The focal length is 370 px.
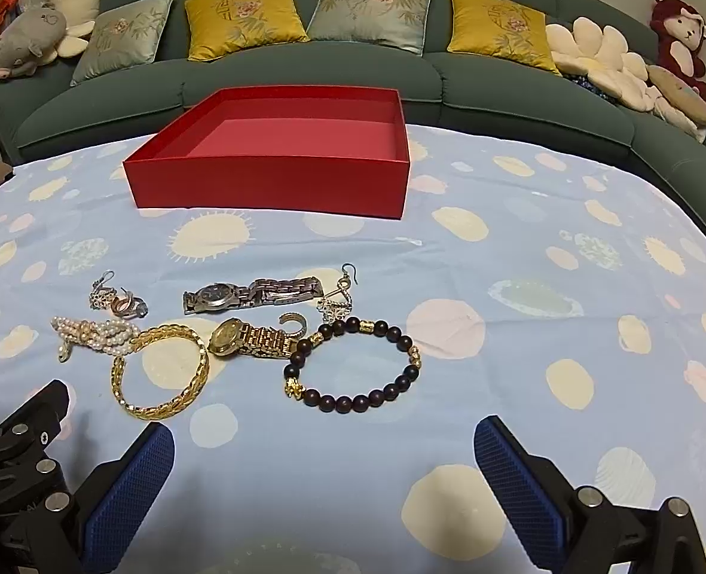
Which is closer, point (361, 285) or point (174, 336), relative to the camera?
point (174, 336)

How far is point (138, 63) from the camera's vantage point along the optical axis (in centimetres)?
100.5

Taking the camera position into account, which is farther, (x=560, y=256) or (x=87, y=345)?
(x=560, y=256)

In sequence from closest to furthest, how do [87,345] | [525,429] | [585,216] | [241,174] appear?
[525,429] → [87,345] → [241,174] → [585,216]

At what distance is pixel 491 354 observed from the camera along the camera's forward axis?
0.20m

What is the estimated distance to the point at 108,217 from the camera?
0.938ft

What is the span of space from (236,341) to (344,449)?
0.253 ft

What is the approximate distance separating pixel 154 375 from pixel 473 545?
0.18 meters

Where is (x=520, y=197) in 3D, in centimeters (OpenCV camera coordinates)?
(16.9, -9.2, 33.5)

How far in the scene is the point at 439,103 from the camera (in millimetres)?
887

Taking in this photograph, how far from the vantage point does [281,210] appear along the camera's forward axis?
11.42 inches

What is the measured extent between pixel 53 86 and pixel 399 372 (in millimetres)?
1646

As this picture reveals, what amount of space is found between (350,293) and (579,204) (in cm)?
29.2

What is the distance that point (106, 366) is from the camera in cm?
17.6

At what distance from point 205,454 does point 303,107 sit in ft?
1.43

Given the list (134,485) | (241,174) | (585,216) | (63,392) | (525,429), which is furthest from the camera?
(585,216)

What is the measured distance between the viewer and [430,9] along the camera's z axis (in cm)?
109.4

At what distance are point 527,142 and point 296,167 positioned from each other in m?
0.93

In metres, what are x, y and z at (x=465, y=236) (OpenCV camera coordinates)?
(0.088, -0.040, 0.276)

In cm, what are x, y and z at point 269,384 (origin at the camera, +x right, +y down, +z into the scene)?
(-4.2, 4.9, 17.8)

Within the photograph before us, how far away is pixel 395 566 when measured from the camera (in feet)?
0.38

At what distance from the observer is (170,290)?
0.22 meters

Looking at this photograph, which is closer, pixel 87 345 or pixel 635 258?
pixel 87 345
